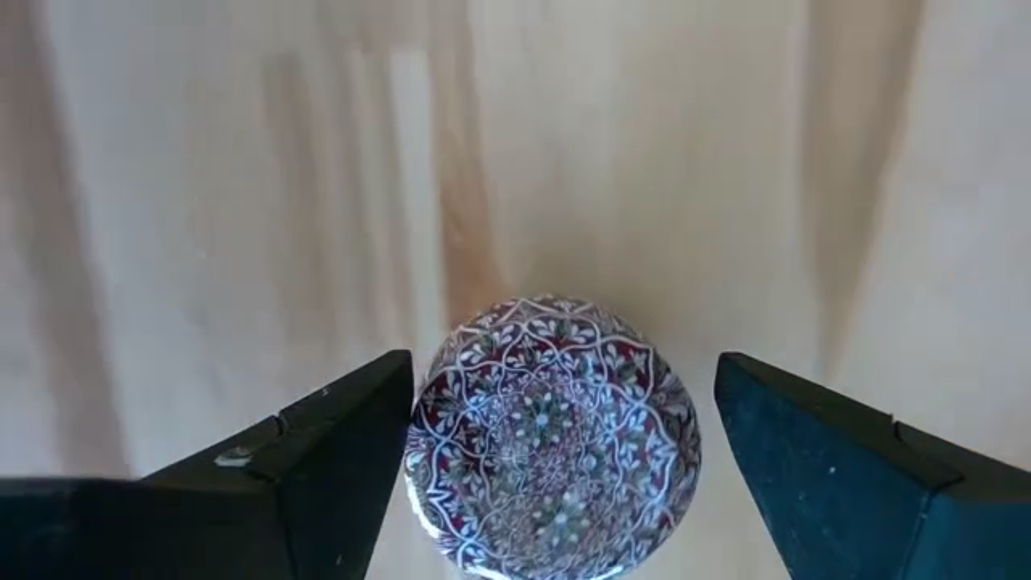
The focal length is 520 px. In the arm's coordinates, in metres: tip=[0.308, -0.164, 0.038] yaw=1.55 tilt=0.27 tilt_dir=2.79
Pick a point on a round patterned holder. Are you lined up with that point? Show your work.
Round patterned holder: at (556, 434)
Spot straight below the gripper: (567, 385)
Offset right in the picture ≈ -0.004 m
Offset up in the picture ≈ -0.007 m
Picture right, in the arm's axes = (cos(yaw), sin(yaw)) = (cos(1.55), sin(1.55)) = (0.021, 1.000)
Picture up, in the arm's axes = (-sin(yaw), cos(yaw)) = (-1.000, 0.021)
Move = offset right · picture right + offset up · picture up = -0.004 · (0.021, 1.000) + (-0.007) · (-1.000, 0.021) = (0.007, -0.004) m
Goal = tip + move = (0.308, -0.164) + (0.007, -0.004) = (0.315, -0.168) m
Length of the move = √(0.007² + (-0.004)²) = 0.008 m
Lined up (within 0.02 m)? 0.008 < 0.02, so yes
